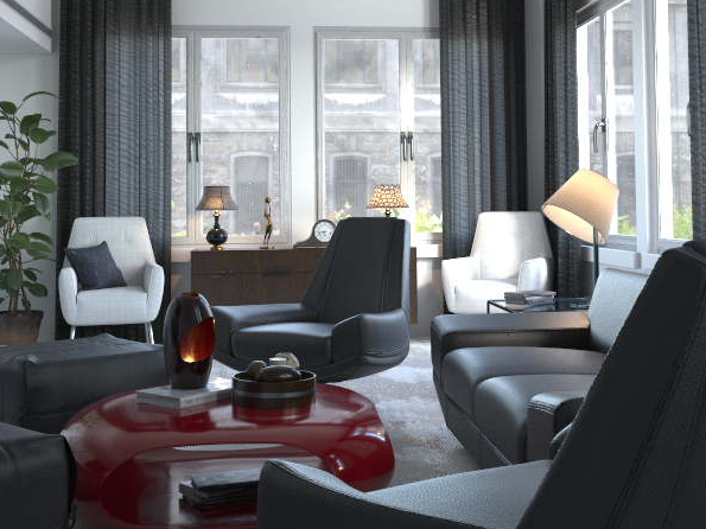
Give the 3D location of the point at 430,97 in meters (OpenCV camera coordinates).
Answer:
(0.53, -1.14, 7.09)

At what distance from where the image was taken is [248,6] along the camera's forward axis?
6.94 m

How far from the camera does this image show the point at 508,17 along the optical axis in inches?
274

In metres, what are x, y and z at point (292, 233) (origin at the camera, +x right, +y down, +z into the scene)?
(-0.40, -0.21, 7.05)

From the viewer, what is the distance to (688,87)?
491 centimetres

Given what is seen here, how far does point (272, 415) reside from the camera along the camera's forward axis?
294 centimetres

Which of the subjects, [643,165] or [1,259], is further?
[1,259]

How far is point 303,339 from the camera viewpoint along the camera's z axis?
4255 mm

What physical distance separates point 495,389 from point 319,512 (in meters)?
1.45

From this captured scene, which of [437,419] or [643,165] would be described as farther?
[643,165]

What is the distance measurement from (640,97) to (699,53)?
1.04m

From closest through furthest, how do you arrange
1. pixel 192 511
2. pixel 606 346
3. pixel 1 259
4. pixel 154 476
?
pixel 192 511 → pixel 154 476 → pixel 606 346 → pixel 1 259

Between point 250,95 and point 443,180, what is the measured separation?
55.4 inches

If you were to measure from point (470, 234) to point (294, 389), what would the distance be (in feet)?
13.5

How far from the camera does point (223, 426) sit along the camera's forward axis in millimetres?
2851

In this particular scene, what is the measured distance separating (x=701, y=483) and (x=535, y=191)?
5916 mm

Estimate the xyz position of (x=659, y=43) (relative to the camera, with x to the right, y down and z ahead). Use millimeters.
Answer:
(1567, -1128, 5242)

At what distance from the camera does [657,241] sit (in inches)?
210

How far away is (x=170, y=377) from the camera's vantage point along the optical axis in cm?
317

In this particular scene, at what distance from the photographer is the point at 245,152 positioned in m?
7.02

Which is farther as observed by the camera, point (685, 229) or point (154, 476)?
point (685, 229)

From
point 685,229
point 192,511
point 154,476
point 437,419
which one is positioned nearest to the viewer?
point 192,511

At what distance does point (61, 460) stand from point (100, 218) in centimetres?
444
